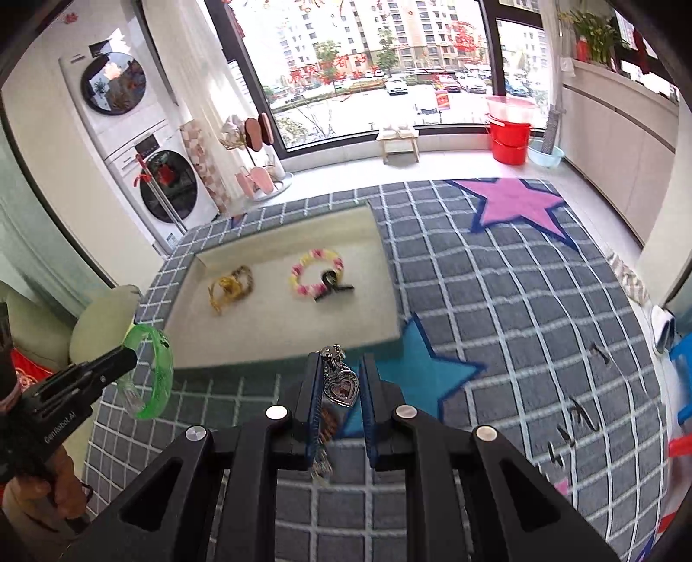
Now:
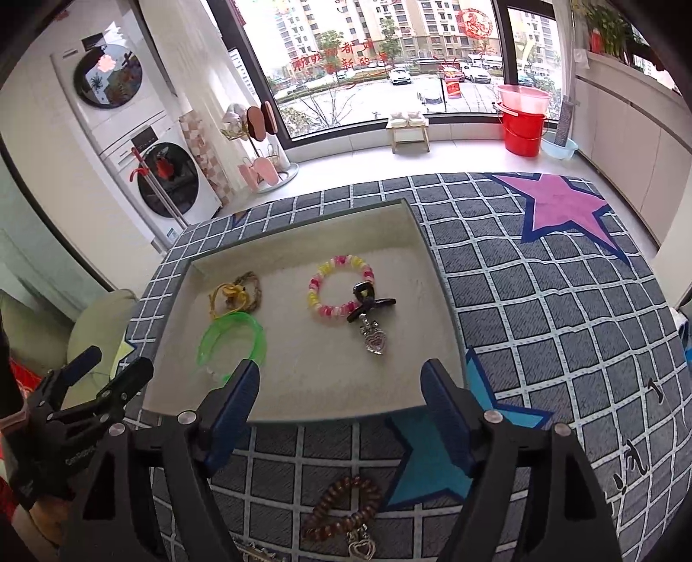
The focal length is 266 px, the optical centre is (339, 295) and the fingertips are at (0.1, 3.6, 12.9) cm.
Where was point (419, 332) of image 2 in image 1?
[373, 304]
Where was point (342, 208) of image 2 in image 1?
[322, 211]
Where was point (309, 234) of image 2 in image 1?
[293, 233]
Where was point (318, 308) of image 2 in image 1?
[297, 290]
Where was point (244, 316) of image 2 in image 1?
[238, 301]
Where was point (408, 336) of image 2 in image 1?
[364, 307]
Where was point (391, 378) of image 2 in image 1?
[347, 339]
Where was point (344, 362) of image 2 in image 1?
[314, 329]
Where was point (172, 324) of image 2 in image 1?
[178, 307]
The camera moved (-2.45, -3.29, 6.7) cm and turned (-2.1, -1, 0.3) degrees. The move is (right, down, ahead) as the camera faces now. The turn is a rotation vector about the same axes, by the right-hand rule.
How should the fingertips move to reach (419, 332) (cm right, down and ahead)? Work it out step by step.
Same point in image 1: (373, 304)
Lens distortion: too large to triangulate
Estimated depth ≈ 20.6 cm
Right of the camera ≈ 6.5 cm
Down from the camera ≈ 3.0 cm
From the fingertips = (right, down, depth) - fingertips = (6.5, 3.0, 20.6) - (0.1, 3.6, 12.9) = (6.4, -0.6, 7.7) cm
Would closing now pinch that exact spot? no
